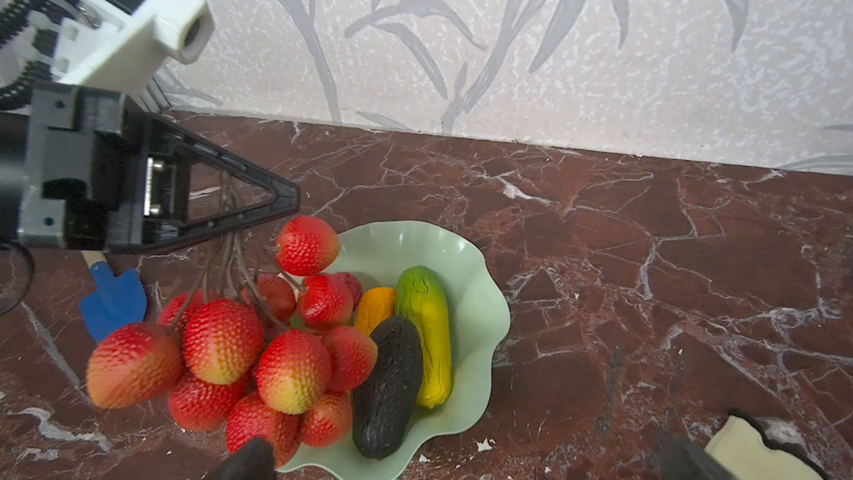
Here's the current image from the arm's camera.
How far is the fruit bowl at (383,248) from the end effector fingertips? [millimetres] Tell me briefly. About 328 mm from the fruit bowl.
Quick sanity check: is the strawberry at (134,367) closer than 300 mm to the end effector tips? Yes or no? Yes
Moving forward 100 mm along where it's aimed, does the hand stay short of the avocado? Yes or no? Yes
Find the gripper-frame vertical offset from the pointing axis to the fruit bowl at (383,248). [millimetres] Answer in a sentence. You'd move 114 mm down.
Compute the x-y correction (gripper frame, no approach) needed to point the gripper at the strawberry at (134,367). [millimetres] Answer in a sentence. Move the gripper 145 mm left and 43 mm down.
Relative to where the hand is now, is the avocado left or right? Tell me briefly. Left!
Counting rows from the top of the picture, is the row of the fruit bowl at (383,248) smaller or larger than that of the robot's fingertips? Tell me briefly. The row number is smaller for the fruit bowl at (383,248).
